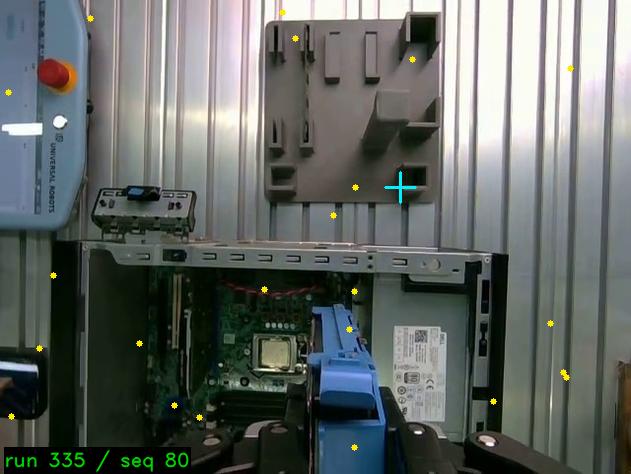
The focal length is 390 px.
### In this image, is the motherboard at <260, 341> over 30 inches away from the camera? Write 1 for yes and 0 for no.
0

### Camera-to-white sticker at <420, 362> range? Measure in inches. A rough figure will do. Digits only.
12

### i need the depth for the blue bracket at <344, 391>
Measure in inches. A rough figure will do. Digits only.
5

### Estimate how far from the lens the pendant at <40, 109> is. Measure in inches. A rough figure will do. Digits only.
17

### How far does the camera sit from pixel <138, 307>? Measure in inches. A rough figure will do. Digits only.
17

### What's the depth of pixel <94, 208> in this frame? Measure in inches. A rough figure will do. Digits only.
14

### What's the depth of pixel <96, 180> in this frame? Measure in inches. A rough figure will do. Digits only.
19

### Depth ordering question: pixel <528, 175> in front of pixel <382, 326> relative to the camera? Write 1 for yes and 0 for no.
0

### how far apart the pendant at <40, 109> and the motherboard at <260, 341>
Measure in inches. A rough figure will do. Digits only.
14

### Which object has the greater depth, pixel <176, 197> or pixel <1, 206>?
pixel <1, 206>

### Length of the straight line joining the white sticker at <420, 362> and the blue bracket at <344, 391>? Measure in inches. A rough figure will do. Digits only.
8

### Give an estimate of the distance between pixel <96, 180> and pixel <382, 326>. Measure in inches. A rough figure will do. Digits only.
16

